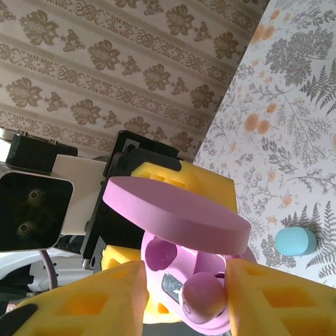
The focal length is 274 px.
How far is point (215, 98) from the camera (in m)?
0.764
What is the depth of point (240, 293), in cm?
7.4
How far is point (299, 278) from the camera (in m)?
0.074
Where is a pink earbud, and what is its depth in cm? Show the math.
Pixel: (203, 296)
Edge pixels: (184, 311), (220, 284)
Size in the image = √((220 - 184)² + (311 - 284)²) = 45 px
Real size ≈ 1.5 cm
Depth = focal length · real size / size in the image = 274 · 1.5 / 45 = 9.1 cm
